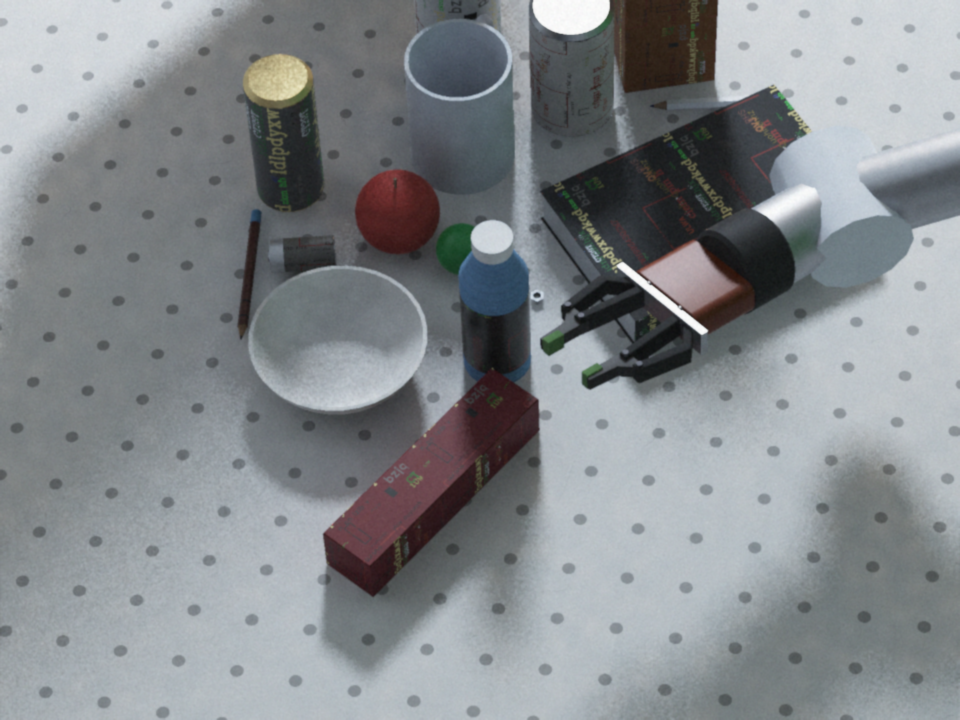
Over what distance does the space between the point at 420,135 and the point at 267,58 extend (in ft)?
0.450

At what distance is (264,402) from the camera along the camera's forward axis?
8.124 ft

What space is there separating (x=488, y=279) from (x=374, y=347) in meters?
0.151

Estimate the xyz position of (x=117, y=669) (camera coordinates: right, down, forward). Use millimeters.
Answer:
(-257, 219, 2345)

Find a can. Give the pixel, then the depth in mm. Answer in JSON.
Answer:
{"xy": [284, 132], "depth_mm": 2497}

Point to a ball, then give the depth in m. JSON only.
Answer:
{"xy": [454, 246], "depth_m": 2.511}

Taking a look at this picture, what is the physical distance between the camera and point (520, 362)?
2465mm

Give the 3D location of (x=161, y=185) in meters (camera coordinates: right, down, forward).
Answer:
(-0.250, -0.137, 2.601)

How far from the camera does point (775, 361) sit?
248.4 cm

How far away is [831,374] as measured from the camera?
2476mm

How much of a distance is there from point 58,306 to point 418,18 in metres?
0.365

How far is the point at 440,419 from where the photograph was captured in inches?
94.94

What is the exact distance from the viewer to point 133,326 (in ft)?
8.271

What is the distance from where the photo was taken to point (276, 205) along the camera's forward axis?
2.572 m

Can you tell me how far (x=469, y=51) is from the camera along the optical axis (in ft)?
8.422

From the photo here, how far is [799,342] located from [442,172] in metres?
0.310

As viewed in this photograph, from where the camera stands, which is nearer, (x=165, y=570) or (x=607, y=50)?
(x=165, y=570)

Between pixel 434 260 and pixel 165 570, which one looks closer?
pixel 165 570
